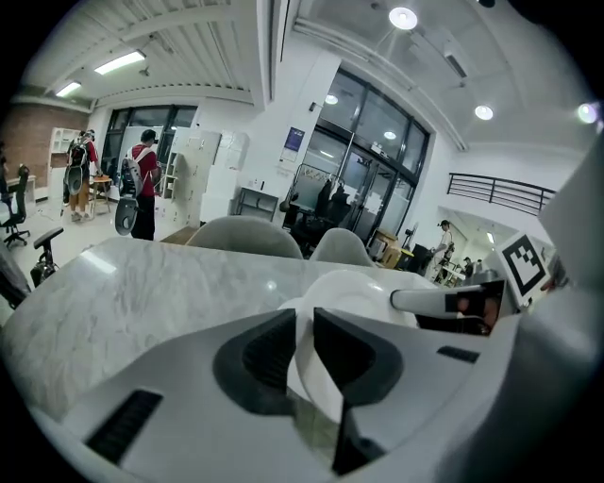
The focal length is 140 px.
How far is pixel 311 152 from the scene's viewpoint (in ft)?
9.256

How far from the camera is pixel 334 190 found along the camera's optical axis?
2.688m

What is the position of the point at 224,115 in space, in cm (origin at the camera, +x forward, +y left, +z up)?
(198.0, 149.1, 235.8)

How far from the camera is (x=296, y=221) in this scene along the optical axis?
3.154 m

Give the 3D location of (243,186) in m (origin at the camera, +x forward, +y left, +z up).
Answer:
(2.533, 1.130, 1.022)

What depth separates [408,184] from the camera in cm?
356.7

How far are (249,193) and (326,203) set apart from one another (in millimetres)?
1502

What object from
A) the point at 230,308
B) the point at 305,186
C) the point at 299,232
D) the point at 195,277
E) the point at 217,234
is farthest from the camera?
the point at 305,186

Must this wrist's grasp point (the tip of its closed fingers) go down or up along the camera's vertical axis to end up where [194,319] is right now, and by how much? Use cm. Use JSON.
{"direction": "down", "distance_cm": 4.0}

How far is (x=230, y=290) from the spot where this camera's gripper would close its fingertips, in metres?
0.146

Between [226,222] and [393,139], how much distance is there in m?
4.675

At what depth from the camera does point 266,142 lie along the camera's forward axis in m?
2.361

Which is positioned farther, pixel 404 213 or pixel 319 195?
pixel 404 213

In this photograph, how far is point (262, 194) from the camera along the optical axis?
2574mm

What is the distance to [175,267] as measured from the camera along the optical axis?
0.184m

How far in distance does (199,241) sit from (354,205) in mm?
3632

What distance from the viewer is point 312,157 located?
2.860m

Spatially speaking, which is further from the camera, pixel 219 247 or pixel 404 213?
pixel 404 213

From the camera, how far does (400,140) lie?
3067 mm

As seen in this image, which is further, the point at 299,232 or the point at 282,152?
the point at 282,152

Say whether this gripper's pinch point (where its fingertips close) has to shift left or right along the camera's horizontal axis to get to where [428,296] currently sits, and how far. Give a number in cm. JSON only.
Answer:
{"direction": "right", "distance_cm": 12.3}

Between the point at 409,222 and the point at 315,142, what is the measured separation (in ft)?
11.267

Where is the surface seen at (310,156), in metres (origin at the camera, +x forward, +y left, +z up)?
(2.840, -0.162, 1.818)

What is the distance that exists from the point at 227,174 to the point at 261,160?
0.760 metres

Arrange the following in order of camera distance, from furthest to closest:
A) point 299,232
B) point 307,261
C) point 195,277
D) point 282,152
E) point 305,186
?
point 305,186 > point 282,152 > point 299,232 > point 307,261 > point 195,277

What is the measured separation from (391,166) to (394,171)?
224mm

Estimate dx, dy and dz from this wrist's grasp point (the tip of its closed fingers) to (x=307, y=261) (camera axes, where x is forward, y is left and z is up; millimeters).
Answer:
(265, -4, -7)
